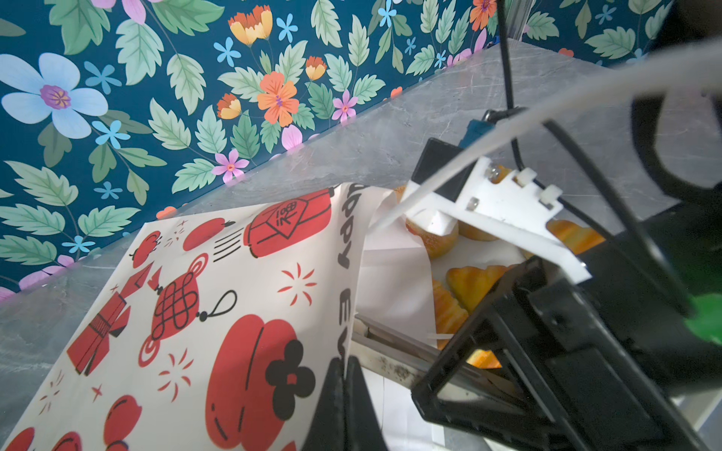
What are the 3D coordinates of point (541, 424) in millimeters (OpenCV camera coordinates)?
(84, 78, 108)

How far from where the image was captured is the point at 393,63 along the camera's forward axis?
0.50 m

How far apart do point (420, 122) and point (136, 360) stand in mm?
476

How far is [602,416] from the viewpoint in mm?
86

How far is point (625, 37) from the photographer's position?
47.9cm

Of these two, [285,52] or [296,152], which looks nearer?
[285,52]

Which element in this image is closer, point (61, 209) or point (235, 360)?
point (235, 360)

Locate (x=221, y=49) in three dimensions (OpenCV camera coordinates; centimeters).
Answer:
(-17.3, -23.3, 34.9)

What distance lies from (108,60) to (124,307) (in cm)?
28.8

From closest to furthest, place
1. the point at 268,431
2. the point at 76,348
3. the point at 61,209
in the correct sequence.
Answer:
1. the point at 268,431
2. the point at 76,348
3. the point at 61,209

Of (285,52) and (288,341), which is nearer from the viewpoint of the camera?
(288,341)

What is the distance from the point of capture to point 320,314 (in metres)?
0.12

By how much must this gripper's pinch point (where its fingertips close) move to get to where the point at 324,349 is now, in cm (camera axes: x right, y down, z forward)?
(-0.8, -0.4, 1.0)

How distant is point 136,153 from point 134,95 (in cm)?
7.7

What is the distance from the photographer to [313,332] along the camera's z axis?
0.11 m

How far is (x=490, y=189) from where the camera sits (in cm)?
11.3

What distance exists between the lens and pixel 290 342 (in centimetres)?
11.3

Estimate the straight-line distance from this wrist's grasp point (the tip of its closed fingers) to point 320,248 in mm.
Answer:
61

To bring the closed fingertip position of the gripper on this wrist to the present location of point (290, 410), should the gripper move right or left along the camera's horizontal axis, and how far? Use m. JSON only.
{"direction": "left", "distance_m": 0.022}

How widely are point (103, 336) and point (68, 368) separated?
34 mm

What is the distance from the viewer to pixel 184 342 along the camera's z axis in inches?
5.34

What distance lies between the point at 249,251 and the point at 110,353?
0.378 feet

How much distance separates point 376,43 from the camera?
0.46m

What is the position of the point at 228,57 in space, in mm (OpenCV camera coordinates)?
(-168, -229, 358)

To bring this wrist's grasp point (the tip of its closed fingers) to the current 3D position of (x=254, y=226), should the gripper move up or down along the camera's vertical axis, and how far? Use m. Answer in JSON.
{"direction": "up", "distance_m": 0.053}

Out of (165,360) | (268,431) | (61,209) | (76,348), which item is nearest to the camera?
(268,431)

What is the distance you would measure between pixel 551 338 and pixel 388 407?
0.18 meters
